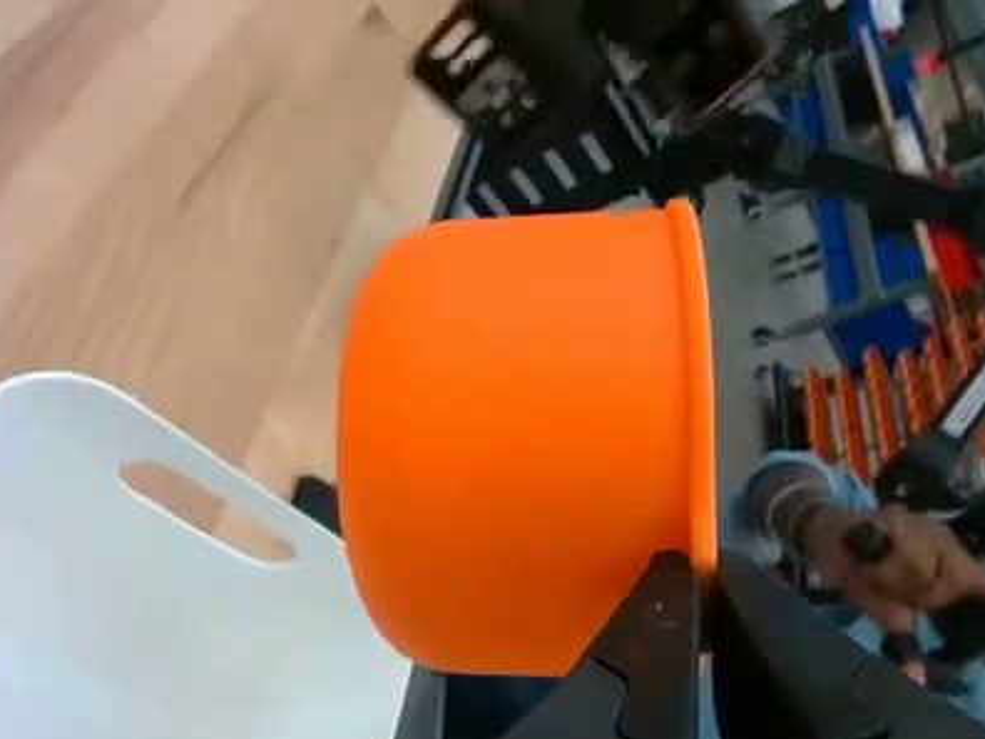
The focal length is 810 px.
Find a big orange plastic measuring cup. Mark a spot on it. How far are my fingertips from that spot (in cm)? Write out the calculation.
Where the fingertips would meet: at (691, 595), depth ≈ 11.0 cm
Big orange plastic measuring cup: at (523, 434), depth ≈ 10.7 cm
Forward = object depth − fingertip depth = 10.7 − 11.0 = -0.3 cm
Right of the fingertips ≈ -2.2 cm
Down from the fingertips ≈ -2.2 cm
Distance = √(forward² + right² + down²) = √((-0.3)² + (-2.2)² + (-2.2)²) = 3.1 cm
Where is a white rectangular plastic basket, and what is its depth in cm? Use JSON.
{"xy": [41, 585], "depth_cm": 24.2}
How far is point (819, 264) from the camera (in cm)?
457.4
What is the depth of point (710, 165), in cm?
84.7
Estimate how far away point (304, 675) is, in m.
0.311
